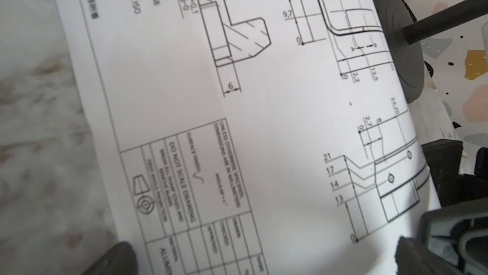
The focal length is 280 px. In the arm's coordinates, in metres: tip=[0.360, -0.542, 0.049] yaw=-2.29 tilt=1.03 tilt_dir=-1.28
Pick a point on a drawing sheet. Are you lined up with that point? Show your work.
Drawing sheet: pixel (266, 172)
Going straight down, the gripper lands at: (251, 258)
Error right in the image ≈ 0.000 m
Error up in the image ≈ 0.025 m
Image right, in the arm's axes = (cos(yaw), sin(yaw)) = (cos(-2.29), sin(-2.29)) = (-0.659, -0.752)
Image up, in the arm's axes = (-sin(yaw), cos(yaw)) = (0.752, -0.659)
Move = error right · image right + error up · image up = 0.000 · (-0.659, -0.752) + 0.025 · (0.752, -0.659) = (0.019, -0.016) m
Goal = tip + move = (0.360, -0.542) + (0.019, -0.016) = (0.379, -0.558) m
Distance to move = √(0.019² + (-0.016)²) = 0.025 m
Lined up (within 0.02 m)? 0.025 ≥ 0.02, so no
